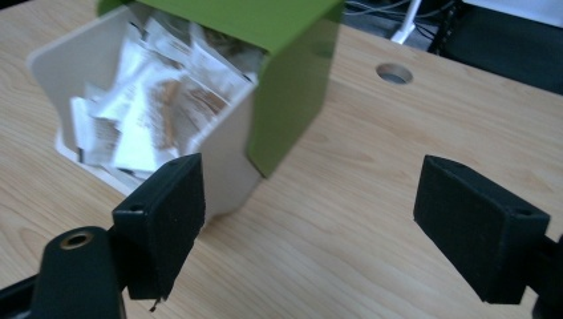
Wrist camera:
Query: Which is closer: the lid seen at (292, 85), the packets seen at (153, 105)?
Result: The packets.
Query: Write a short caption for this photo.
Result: A robot gripper's black jaws hang open over a wooden table beside a green and white box of small packets.
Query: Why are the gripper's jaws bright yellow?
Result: They aren't yellow; the gripper's jaws are black.
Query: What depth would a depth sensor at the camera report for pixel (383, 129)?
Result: 319mm.
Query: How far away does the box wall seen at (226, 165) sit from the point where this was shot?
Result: 187mm.
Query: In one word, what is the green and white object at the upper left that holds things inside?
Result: Box
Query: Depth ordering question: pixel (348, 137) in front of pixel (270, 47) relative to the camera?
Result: No.
